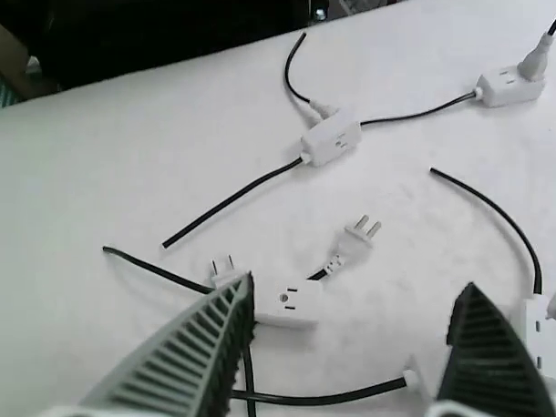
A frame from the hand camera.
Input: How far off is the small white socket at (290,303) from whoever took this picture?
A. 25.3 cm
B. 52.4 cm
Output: A
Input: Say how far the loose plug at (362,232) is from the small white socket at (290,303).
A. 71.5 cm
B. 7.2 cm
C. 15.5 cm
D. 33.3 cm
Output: B
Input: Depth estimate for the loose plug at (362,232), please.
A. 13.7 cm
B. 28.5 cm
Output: B
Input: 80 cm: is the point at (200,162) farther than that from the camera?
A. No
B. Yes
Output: A
